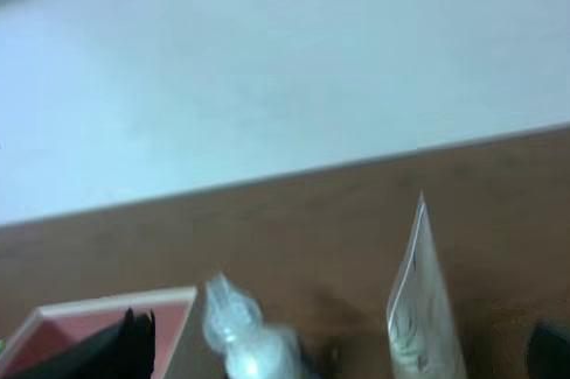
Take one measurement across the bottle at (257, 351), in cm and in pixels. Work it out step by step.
Physical size ≈ 5.5 cm
Edge pixels: (224, 364), (297, 337)
Size in pixels = √((297 - 224)² + (364 - 337)²) = 78 px
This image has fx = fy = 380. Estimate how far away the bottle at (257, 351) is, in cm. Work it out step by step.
Depth = focal length × physical size / size in pixels = 380 × 5.5 / 78 = 26.8 cm
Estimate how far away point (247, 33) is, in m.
0.559
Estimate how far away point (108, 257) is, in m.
0.608
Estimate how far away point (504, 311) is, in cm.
37.2
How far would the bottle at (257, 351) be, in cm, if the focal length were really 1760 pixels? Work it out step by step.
Depth = focal length × physical size / size in pixels = 1760 × 5.5 / 78 = 124.1 cm
